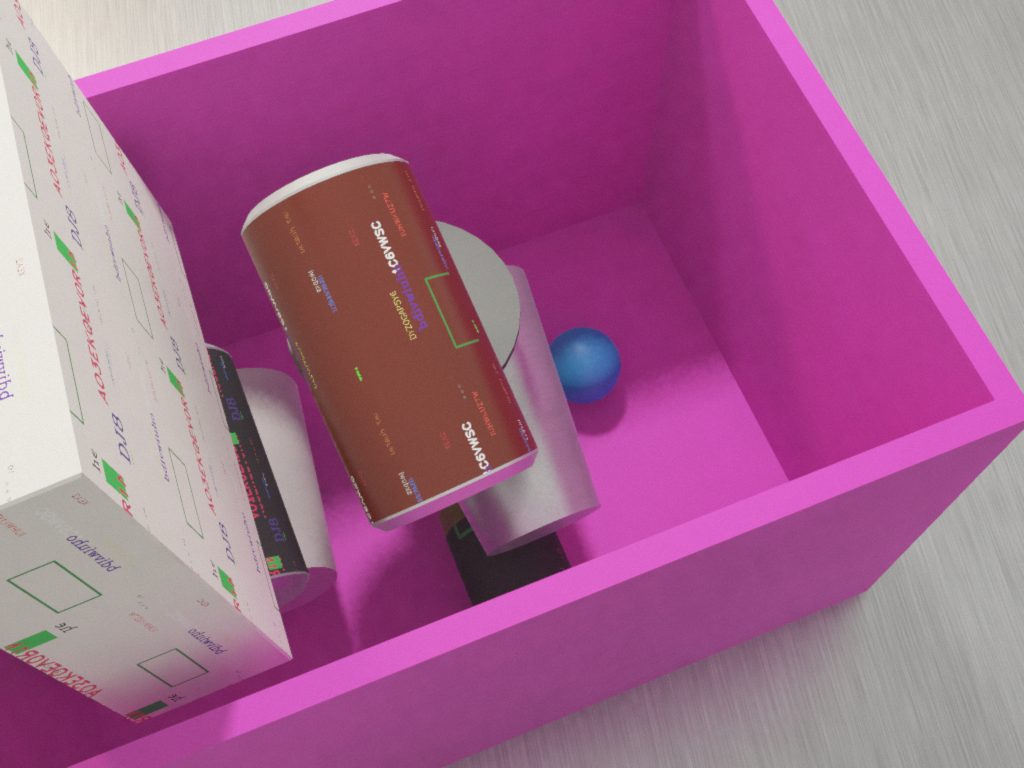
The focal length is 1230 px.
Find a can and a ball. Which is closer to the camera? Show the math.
Can: pixel (387, 339), depth ≈ 41.1 cm
Ball: pixel (585, 364), depth ≈ 62.1 cm
Depths: 41.1 < 62.1
Closer to the camera: can
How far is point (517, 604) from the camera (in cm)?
38.7
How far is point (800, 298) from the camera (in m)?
0.54
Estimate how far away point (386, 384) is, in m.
0.41
